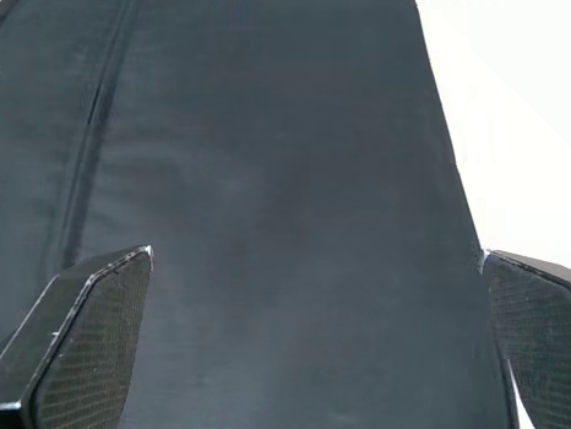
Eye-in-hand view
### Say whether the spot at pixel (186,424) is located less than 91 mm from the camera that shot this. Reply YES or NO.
NO

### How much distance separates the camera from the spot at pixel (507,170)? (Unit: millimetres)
290 mm

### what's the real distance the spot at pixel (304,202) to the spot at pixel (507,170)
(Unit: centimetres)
13.6 cm

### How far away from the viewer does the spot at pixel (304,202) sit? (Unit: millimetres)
239 mm

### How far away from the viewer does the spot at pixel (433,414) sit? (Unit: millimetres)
188 mm

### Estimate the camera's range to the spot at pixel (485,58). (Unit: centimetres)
35.3 cm

